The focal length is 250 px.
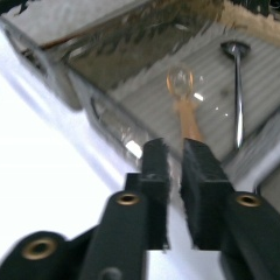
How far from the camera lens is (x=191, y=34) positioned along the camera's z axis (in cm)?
33.7

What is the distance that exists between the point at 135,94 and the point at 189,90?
2.35 inches

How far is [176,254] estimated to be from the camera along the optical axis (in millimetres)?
179

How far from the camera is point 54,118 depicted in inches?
11.02

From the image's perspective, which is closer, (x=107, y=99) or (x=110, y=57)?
(x=107, y=99)

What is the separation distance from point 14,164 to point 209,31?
29.5 cm

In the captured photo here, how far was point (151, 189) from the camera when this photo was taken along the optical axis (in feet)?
0.24

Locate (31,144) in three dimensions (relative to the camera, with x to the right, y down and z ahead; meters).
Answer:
(-0.111, 0.004, 0.262)

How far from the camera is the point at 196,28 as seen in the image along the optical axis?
34.2cm

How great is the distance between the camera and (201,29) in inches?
13.58

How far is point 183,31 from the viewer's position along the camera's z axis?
0.33 m

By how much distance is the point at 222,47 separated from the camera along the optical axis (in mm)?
311

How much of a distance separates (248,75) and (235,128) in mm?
84

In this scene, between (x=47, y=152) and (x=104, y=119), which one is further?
(x=47, y=152)

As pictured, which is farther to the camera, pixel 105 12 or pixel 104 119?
pixel 105 12

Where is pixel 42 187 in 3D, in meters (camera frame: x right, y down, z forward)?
(-0.087, 0.042, 0.228)

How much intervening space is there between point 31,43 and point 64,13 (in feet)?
0.52

